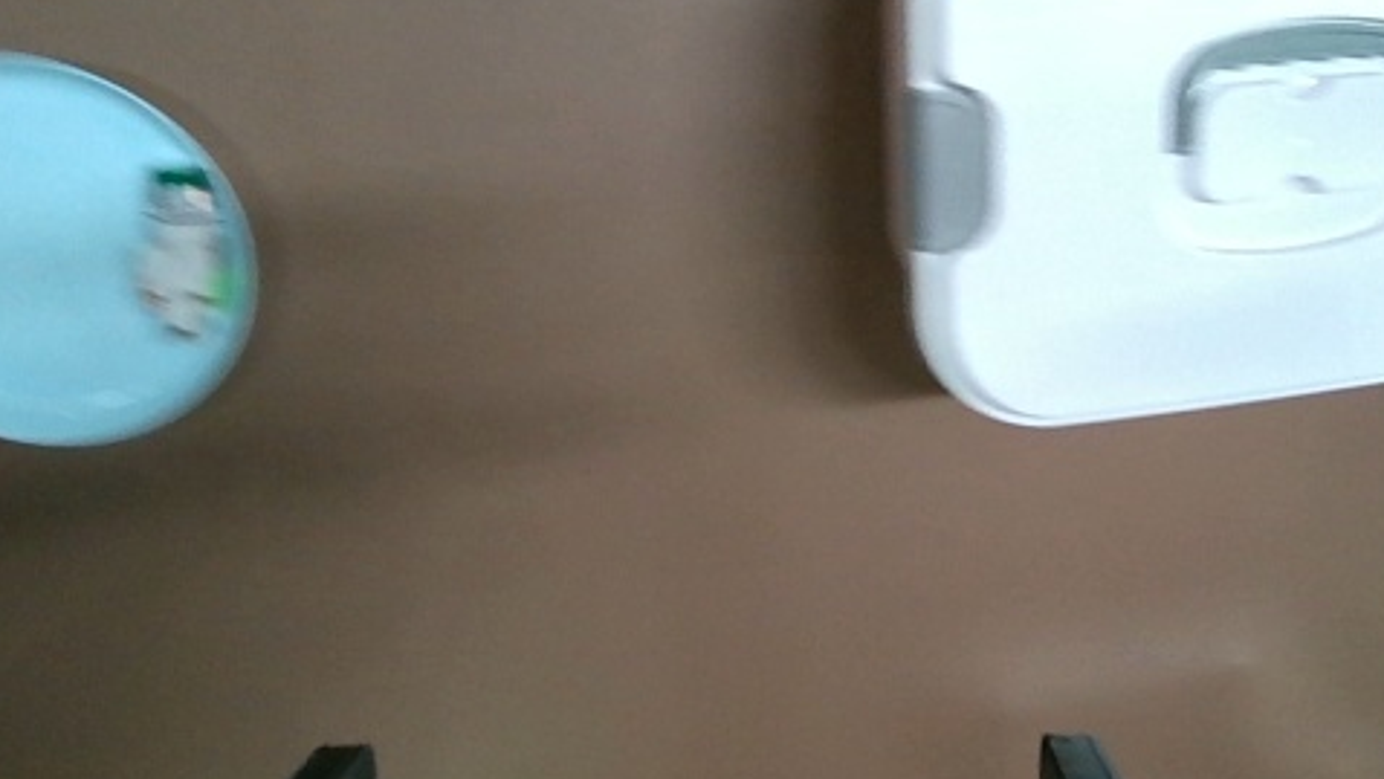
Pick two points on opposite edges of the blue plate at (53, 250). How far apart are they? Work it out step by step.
Actual size ~ 18.4 cm
Opposite edges: (52, 62), (52, 444)
Size in pixels = 444 - 62 = 382 px
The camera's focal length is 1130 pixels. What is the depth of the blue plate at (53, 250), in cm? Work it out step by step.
Depth = focal length * actual size / size in pixels = 1130 * 18.4 / 382 = 54.4 cm
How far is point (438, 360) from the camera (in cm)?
58.9
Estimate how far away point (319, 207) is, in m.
0.554
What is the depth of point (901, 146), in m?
0.461
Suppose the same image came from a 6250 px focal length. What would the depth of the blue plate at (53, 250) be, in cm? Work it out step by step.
Depth = focal length * actual size / size in pixels = 6250 * 18.4 / 382 = 301.0 cm
